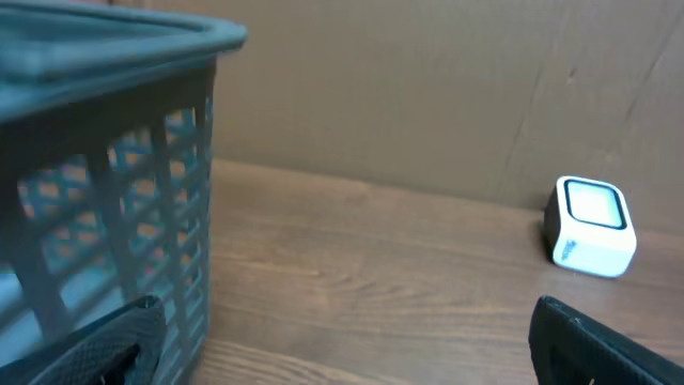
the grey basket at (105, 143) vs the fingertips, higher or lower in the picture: higher
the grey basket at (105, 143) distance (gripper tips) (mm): 115
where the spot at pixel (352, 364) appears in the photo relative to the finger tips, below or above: below
